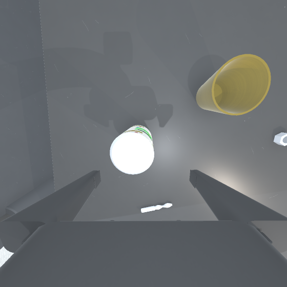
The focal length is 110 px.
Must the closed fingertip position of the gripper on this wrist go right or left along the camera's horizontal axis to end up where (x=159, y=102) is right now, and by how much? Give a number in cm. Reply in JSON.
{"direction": "right", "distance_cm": 3.4}

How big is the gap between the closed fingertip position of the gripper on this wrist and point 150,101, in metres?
0.183

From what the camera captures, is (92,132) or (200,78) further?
(92,132)

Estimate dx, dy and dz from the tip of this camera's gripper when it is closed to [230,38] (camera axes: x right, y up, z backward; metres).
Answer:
(0.172, 0.248, -0.085)

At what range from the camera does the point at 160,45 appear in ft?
0.751

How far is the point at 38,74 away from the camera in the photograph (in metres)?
0.372

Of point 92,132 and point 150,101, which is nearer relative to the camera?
point 150,101

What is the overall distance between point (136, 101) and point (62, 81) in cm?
17.2

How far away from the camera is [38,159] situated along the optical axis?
0.411 m

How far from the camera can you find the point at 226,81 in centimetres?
21.8

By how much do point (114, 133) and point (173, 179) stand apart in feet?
0.661

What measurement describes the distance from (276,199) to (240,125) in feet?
0.798

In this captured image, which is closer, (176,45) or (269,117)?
(176,45)

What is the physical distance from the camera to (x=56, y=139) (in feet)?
0.948

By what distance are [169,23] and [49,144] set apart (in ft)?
1.792

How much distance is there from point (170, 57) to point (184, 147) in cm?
20.2

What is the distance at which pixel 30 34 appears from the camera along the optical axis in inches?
13.10

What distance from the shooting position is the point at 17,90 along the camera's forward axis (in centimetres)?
31.8

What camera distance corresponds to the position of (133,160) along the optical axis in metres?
0.163

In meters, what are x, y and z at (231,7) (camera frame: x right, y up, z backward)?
(0.165, 0.256, -0.209)

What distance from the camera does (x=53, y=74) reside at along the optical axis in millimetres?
251

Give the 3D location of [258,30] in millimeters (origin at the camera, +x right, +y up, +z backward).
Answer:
(222, 218, -216)

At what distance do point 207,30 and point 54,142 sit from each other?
42.9 cm

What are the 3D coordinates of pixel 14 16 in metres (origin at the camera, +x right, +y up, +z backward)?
(-0.337, 0.332, -0.290)
